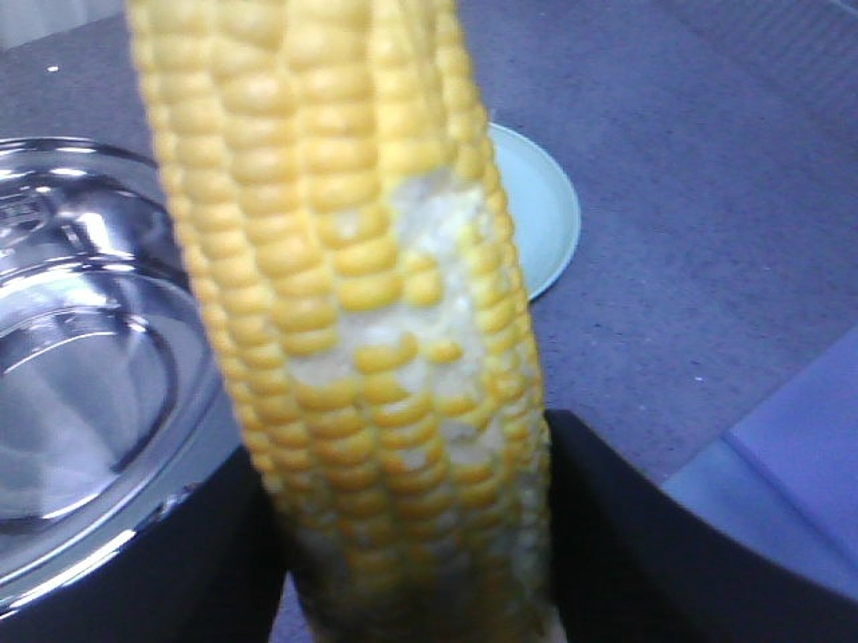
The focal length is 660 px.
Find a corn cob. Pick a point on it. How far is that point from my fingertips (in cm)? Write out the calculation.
Where the fingertips would meet: pixel (414, 458), depth ≈ 12.0 cm
Corn cob: pixel (326, 154), depth ≈ 7.5 cm
Ahead = object depth − fingertip depth = 7.5 − 12.0 = -4.5 cm
Right of the fingertips ≈ -1.0 cm
Down from the fingertips ≈ -4.6 cm
Total distance = √(ahead² + right² + down²) = √((-4.5)² + (-1.0)² + (-4.6)²) = 6.5 cm
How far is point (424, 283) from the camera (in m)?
0.080
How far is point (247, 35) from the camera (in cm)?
7.1
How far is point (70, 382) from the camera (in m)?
0.408
